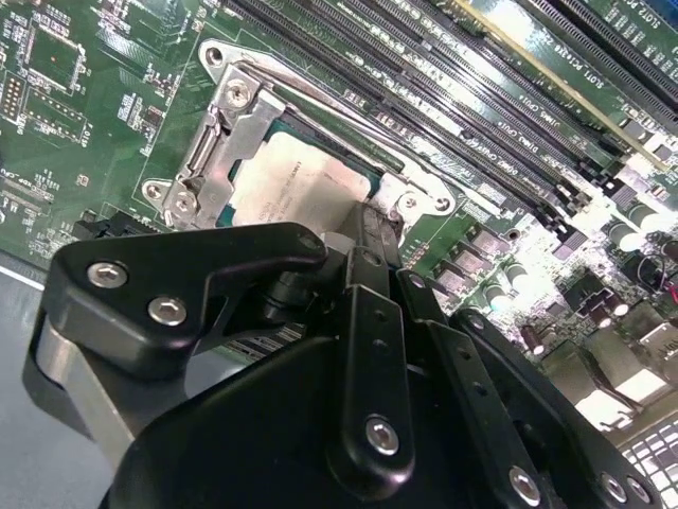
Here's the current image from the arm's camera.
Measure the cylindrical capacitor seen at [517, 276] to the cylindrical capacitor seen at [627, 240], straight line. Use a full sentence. The distance of the cylindrical capacitor seen at [517, 276] from the cylindrical capacitor seen at [627, 240] is about 4.1 centimeters.
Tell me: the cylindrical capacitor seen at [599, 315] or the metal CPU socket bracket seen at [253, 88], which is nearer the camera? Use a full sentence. Comparing how far the cylindrical capacitor seen at [599, 315] and the metal CPU socket bracket seen at [253, 88] are from the camera, the nearer is the metal CPU socket bracket.
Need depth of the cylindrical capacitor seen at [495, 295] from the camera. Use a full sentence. In this image, the depth of the cylindrical capacitor seen at [495, 295] is roughly 17.4 centimeters.
